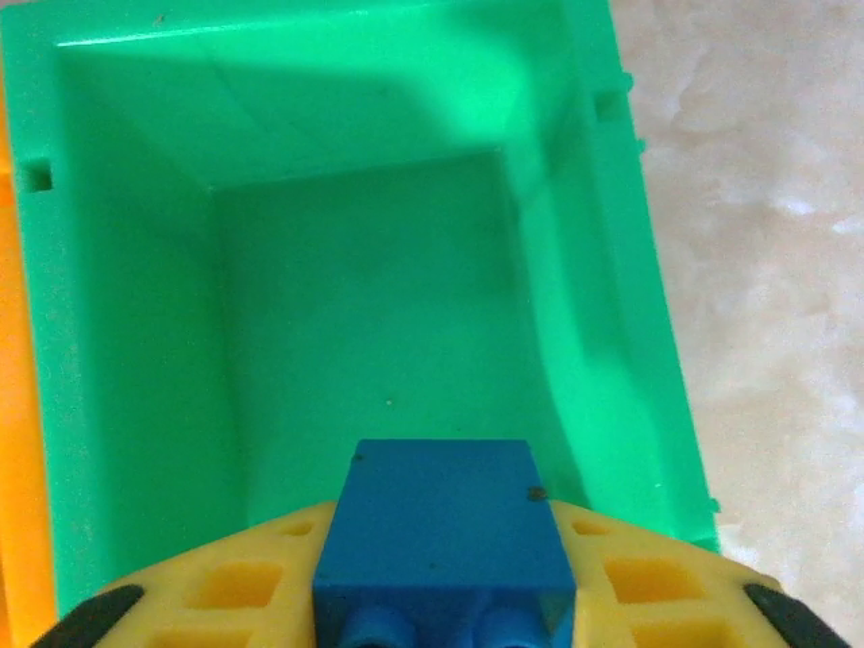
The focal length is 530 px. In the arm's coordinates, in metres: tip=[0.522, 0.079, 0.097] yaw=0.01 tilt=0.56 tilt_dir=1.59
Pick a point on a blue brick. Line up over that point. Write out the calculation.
Blue brick: at (439, 520)
Spot straight below the gripper: (435, 530)
Offset right in the picture ~ 0.000 m
Offset up in the picture ~ 0.007 m
Picture right, in the arm's axes = (cos(yaw), sin(yaw)) = (cos(0.01), sin(0.01)) = (1.000, 0.010)
Picture up, in the arm's axes = (-sin(yaw), cos(yaw)) = (-0.010, 1.000)
Move = offset right * picture right + offset up * picture up = 0.000 * (1.000, 0.010) + 0.007 * (-0.010, 1.000) = (0.000, 0.007) m
Target = tip + move = (0.522, 0.079) + (0.000, 0.007) = (0.522, 0.086) m
Distance to move = sqrt(0.000**2 + 0.007**2) = 0.007 m
Lined up before the move (within 0.02 m)? 0.007 < 0.02, so yes
